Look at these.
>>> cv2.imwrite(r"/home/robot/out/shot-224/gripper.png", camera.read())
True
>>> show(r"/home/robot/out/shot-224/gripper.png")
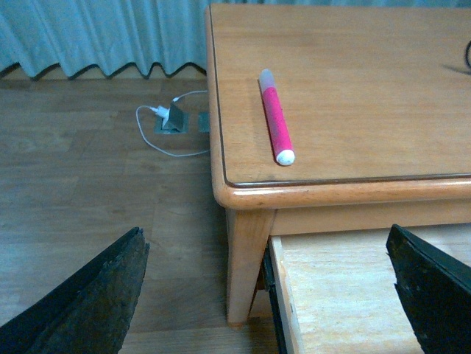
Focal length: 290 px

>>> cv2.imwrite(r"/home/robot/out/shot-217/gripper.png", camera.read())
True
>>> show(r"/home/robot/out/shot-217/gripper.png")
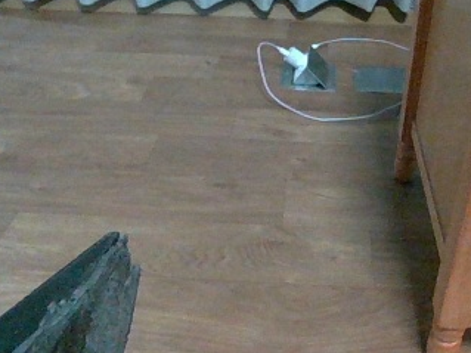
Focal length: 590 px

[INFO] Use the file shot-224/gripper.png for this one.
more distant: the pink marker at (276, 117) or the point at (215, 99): the point at (215, 99)
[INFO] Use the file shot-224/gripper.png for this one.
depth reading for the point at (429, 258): 3.2 inches
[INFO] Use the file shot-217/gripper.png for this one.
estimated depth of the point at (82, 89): 49.9 inches
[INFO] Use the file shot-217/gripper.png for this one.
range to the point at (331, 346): 28.5 inches
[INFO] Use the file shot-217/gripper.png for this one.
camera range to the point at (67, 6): 64.0 inches
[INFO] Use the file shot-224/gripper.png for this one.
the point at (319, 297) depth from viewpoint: 14.7 inches
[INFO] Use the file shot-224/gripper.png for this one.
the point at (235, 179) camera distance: 9.1 inches
